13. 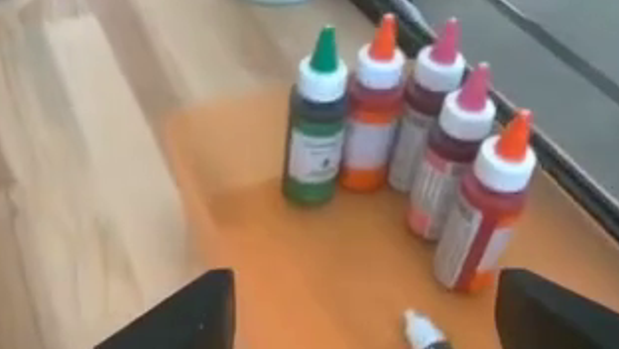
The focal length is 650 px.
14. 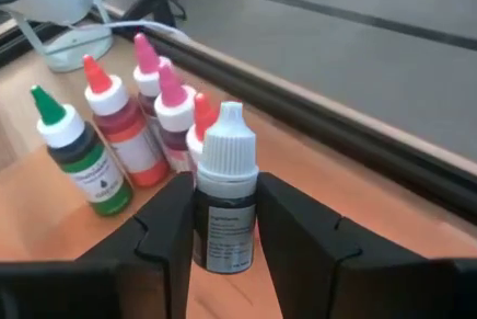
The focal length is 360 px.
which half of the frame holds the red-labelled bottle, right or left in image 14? left
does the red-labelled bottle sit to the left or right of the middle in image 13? right
